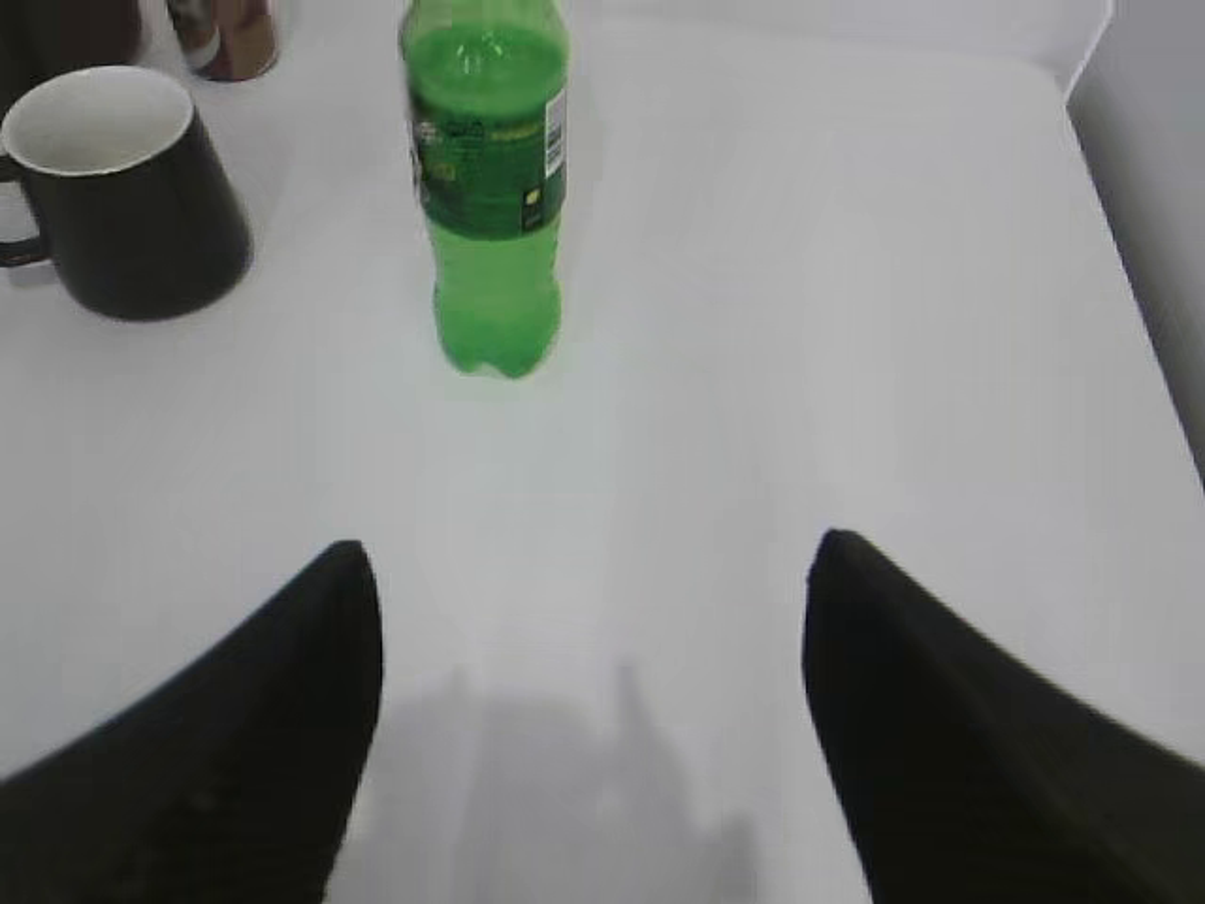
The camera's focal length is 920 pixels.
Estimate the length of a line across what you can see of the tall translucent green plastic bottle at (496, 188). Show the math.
True size ≈ 5.8 cm
Edge pixels: (418, 188), (563, 188)
Apparent size = 563 - 418 = 145 px
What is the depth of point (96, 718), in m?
0.337
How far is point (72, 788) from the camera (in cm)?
6.9
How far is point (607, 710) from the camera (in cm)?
34.6
